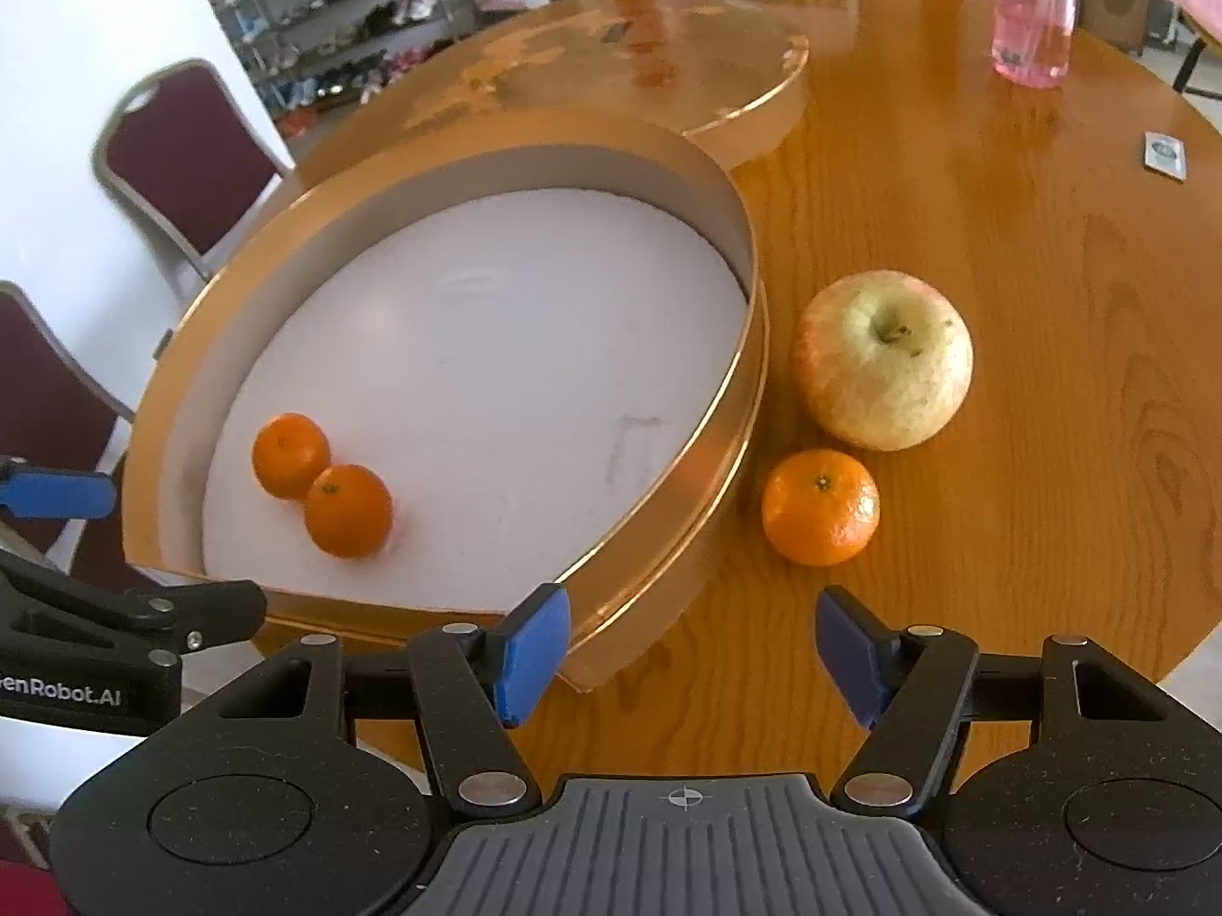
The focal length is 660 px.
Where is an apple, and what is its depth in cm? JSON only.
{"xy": [884, 360], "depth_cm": 24.4}
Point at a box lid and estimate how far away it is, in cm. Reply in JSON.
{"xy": [642, 64], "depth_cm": 46.1}
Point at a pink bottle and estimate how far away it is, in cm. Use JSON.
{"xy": [1033, 4], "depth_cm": 40.0}
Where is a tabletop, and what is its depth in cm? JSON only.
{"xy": [1073, 267], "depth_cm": 33.9}
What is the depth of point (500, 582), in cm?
27.1
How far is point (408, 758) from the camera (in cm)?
21.8
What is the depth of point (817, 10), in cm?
58.8
